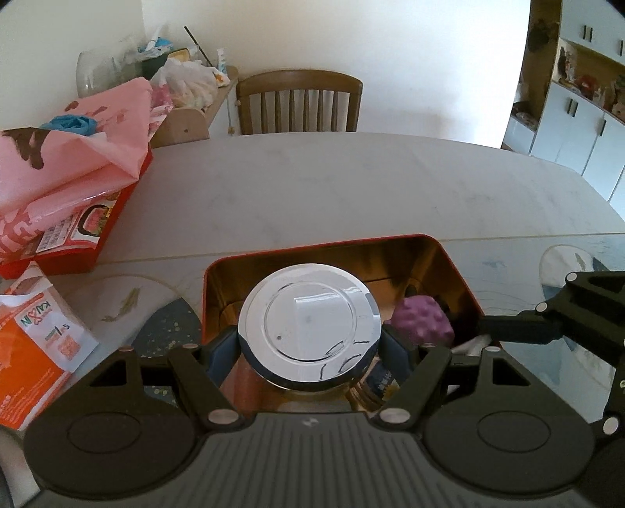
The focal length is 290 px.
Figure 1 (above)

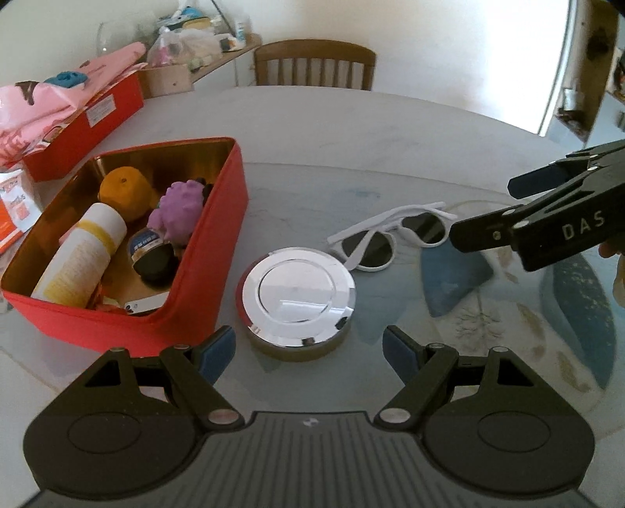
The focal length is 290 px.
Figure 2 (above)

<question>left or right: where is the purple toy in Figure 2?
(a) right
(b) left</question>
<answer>(b) left</answer>
